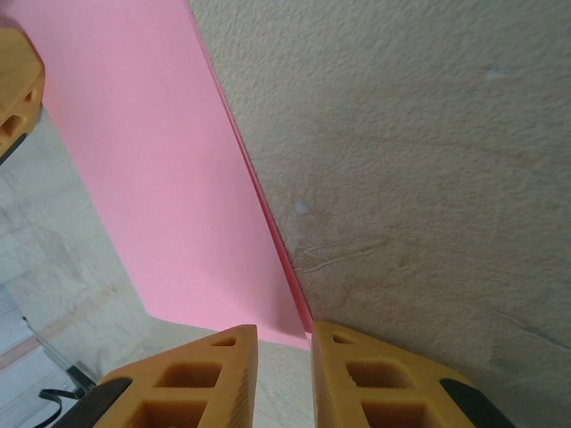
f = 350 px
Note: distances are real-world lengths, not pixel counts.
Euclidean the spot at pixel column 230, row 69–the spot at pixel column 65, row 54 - 3 inches
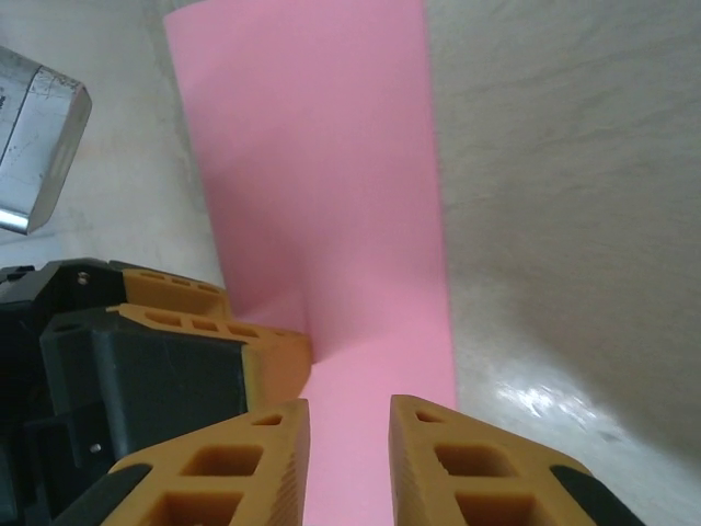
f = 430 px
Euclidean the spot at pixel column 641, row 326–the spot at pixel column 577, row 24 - 2 inches
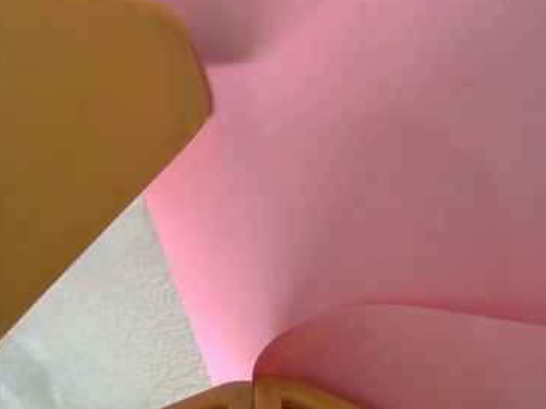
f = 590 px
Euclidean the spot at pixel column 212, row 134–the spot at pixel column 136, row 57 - 1 inch
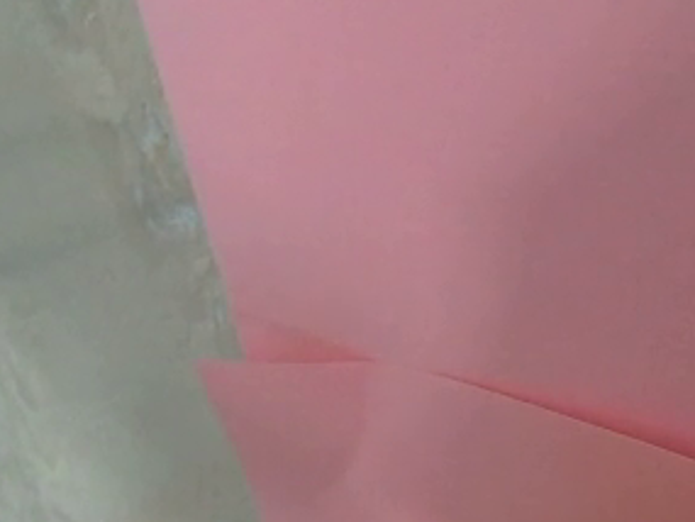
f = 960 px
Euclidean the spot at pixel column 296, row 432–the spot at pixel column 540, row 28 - 3 inches
